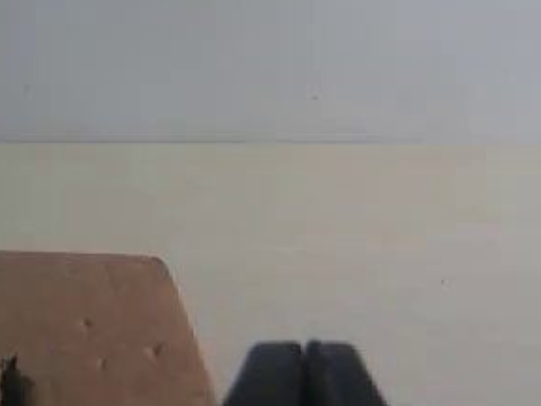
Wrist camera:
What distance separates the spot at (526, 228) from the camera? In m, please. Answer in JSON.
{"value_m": 0.772}
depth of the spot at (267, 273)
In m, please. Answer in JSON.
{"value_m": 0.612}
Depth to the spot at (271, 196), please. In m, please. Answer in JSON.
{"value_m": 0.718}
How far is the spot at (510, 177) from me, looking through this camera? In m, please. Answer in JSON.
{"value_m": 0.870}
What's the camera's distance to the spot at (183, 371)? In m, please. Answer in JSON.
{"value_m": 0.319}
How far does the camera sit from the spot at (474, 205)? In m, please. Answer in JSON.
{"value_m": 0.792}
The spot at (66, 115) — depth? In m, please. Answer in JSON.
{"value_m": 0.713}
